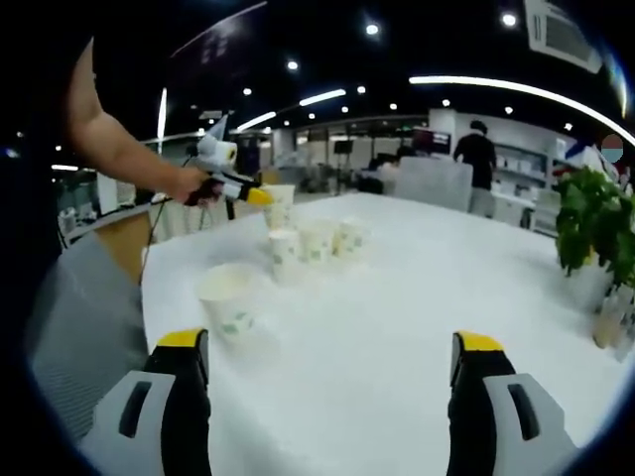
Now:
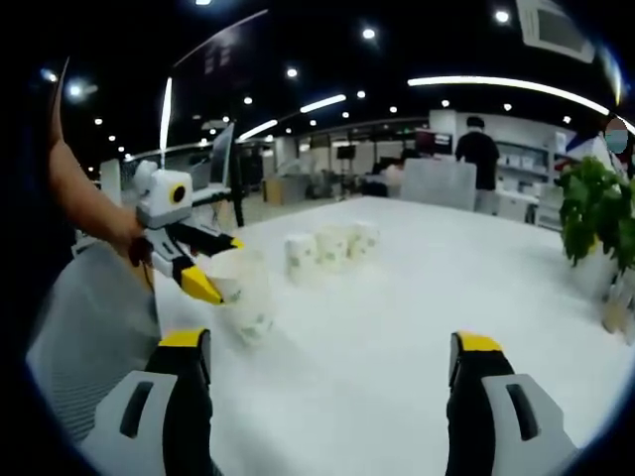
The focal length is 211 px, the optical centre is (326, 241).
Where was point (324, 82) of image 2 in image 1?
[324, 76]
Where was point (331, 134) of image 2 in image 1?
[330, 128]
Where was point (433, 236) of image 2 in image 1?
[425, 236]
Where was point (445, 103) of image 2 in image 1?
[446, 103]
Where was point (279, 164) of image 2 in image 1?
[276, 156]
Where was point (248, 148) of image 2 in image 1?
[245, 139]
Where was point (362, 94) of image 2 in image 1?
[362, 90]
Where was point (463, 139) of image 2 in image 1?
[463, 140]
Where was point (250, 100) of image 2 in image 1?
[249, 91]
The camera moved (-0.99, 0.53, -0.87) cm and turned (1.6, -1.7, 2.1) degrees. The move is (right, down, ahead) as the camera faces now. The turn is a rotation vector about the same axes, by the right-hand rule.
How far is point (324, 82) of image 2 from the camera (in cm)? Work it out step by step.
Same point in image 1: (324, 76)
Lens distortion: too large to triangulate
Estimated depth ~ 332.7 cm
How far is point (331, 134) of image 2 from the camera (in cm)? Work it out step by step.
Same point in image 1: (330, 128)
Lens distortion: too large to triangulate
Estimated depth ~ 494.5 cm
